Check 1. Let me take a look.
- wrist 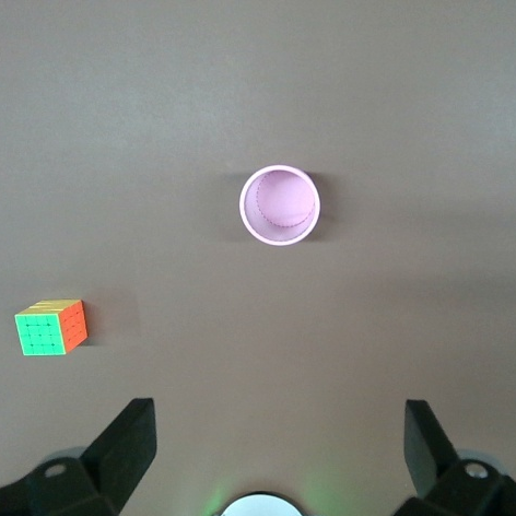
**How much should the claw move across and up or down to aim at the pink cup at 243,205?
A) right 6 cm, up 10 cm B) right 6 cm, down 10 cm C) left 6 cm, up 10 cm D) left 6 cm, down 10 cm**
C) left 6 cm, up 10 cm

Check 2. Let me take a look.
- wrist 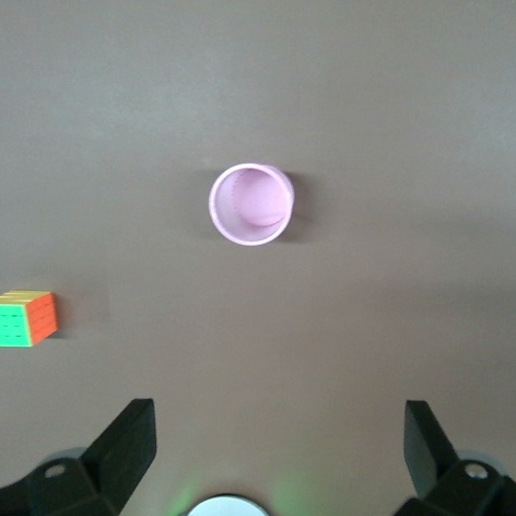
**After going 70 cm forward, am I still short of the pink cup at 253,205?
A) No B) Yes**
A) No

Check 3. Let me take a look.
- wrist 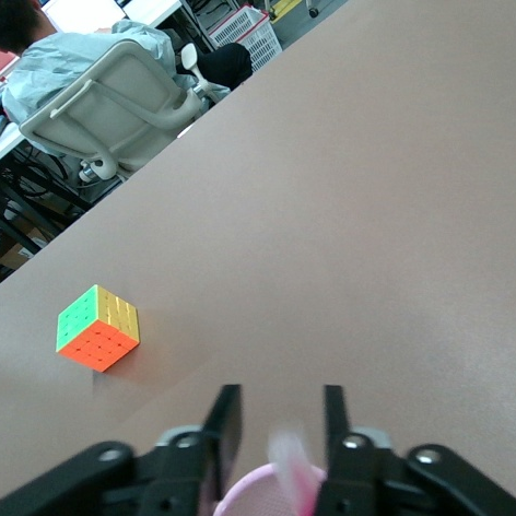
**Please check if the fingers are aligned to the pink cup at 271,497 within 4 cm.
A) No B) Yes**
A) No

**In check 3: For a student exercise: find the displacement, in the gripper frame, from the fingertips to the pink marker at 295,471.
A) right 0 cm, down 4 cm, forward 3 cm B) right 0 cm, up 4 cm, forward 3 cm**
A) right 0 cm, down 4 cm, forward 3 cm

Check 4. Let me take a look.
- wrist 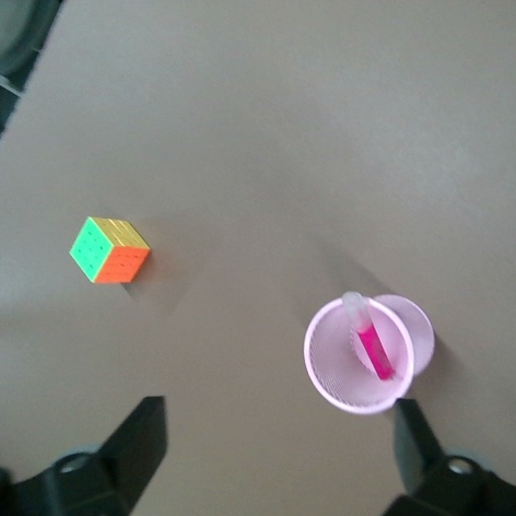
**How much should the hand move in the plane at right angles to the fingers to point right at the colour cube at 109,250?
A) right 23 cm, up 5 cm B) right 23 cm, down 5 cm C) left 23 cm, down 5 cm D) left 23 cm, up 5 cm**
D) left 23 cm, up 5 cm

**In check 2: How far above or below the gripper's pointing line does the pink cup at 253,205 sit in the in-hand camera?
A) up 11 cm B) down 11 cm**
A) up 11 cm

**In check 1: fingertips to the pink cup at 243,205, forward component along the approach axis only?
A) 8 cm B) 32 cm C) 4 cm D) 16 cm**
B) 32 cm

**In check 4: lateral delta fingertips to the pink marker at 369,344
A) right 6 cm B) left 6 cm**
A) right 6 cm

